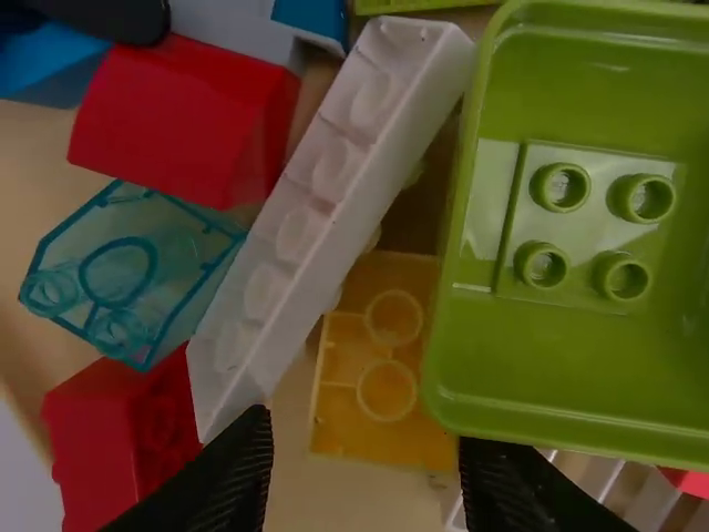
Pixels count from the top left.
Question: Along the viewing direction, how far away is the surface at <23, 310>? Round it. Spell it out.
Answer: thirteen centimetres

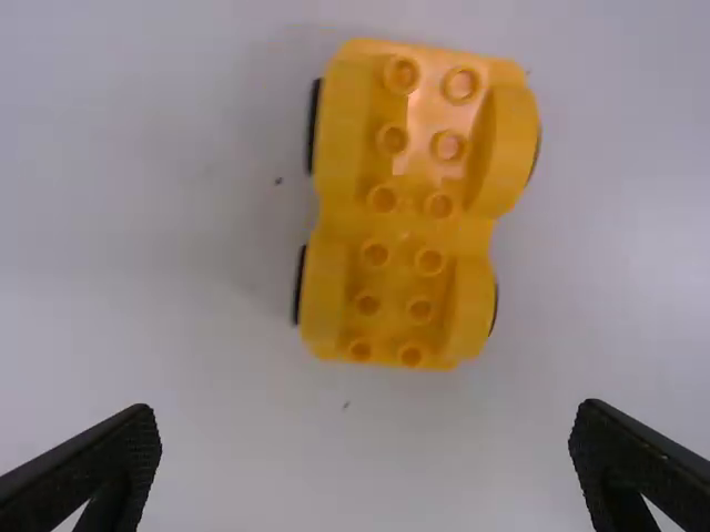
Question: Along the viewing direction, how far away is the surface at <193, 402>? Round it. Spell it out.
Answer: seventeen centimetres

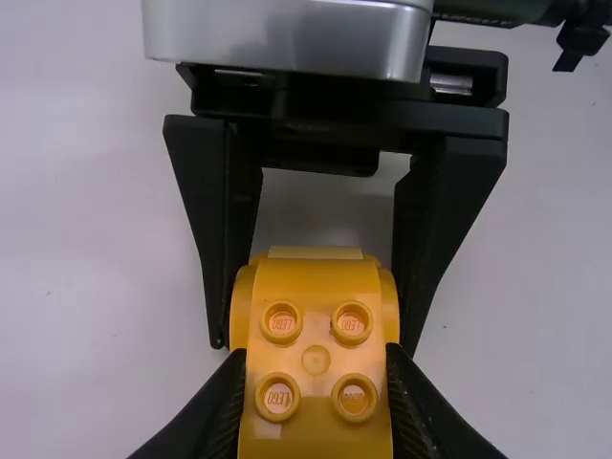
Question: Along the viewing direction, how far away is the surface at <40, 95>? Round it. Spell it out.
Answer: twenty-one centimetres

